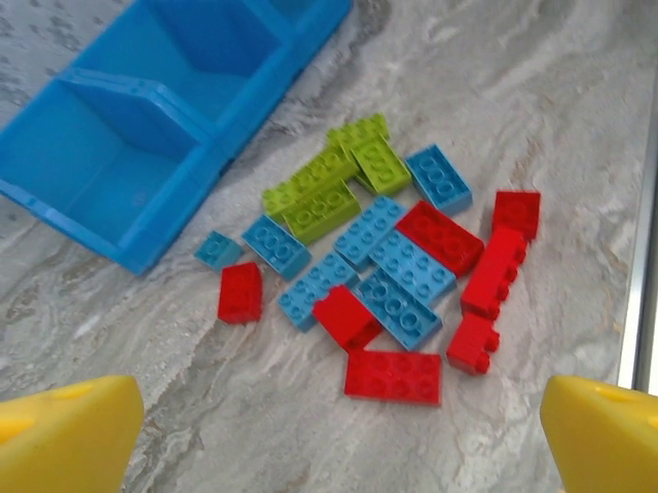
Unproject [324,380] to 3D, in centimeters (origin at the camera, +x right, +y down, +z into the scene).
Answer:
(-0.7, 10.1, 30.4)

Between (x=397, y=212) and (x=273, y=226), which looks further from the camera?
(x=273, y=226)

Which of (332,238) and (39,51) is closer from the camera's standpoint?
(332,238)

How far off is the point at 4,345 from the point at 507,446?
508mm

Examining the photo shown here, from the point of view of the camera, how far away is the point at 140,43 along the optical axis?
53.3cm

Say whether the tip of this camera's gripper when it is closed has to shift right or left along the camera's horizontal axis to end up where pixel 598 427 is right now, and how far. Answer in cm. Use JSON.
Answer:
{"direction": "right", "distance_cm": 4.8}

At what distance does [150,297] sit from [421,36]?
1.378 ft

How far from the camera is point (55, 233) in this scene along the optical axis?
1.683ft

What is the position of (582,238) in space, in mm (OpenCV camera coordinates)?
(183, -6, 294)

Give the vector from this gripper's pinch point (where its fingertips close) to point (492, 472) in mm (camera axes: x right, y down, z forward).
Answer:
(95, 102, 148)

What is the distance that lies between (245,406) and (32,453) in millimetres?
268

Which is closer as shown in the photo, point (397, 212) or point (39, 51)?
point (397, 212)

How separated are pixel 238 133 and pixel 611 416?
42.6 centimetres

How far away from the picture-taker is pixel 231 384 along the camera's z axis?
32.7 centimetres

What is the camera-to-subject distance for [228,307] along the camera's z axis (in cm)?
33.9

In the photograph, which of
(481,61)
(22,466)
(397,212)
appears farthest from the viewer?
(481,61)

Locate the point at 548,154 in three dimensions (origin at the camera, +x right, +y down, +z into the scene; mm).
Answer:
(181, -78, 338)

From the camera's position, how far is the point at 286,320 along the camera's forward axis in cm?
34.0

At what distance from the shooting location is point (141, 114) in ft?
1.387

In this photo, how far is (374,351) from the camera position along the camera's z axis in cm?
28.2

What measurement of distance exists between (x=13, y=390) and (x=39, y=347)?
0.045 m

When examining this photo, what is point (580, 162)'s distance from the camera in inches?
12.77

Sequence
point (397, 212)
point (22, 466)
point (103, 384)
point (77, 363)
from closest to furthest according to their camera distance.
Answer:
point (22, 466) < point (103, 384) < point (397, 212) < point (77, 363)

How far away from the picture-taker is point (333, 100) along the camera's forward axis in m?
0.465

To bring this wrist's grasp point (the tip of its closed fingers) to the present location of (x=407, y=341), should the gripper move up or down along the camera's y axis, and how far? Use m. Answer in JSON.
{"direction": "down", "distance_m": 0.031}

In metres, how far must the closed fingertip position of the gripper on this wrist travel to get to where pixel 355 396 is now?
0.197

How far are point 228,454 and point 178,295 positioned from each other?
6.33 inches
